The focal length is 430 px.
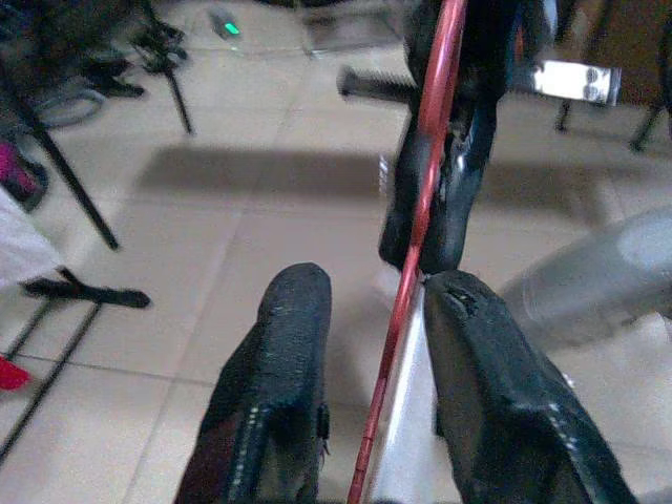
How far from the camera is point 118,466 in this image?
0.861 metres

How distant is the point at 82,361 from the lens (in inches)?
39.45

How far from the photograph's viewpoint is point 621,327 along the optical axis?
1.309 feet

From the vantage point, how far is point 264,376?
0.204 feet

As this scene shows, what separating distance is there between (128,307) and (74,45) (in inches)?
24.28

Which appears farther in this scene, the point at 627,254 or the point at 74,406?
the point at 74,406

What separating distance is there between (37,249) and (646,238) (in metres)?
0.988

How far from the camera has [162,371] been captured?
971mm

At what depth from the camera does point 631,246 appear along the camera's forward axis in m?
0.354

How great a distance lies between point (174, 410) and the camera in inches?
36.17

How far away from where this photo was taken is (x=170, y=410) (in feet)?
3.016

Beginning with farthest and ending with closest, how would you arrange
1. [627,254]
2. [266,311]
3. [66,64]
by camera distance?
[66,64]
[627,254]
[266,311]

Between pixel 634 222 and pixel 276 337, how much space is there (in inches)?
15.73

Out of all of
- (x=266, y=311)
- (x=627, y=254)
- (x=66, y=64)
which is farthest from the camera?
(x=66, y=64)

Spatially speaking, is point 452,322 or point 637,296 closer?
point 452,322

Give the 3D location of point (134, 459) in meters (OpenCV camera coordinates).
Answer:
(-0.415, 0.420, 0.867)

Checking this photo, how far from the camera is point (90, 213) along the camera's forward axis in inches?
42.20

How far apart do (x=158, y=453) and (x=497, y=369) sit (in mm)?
980

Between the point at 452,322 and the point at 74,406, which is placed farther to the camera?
the point at 74,406

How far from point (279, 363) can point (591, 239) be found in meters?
0.404

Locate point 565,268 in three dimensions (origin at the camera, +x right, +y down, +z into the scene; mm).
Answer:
(214, 15, 404)

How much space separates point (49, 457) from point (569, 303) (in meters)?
1.014

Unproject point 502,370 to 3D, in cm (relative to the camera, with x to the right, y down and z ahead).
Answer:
(2.4, 1.7, 6.3)
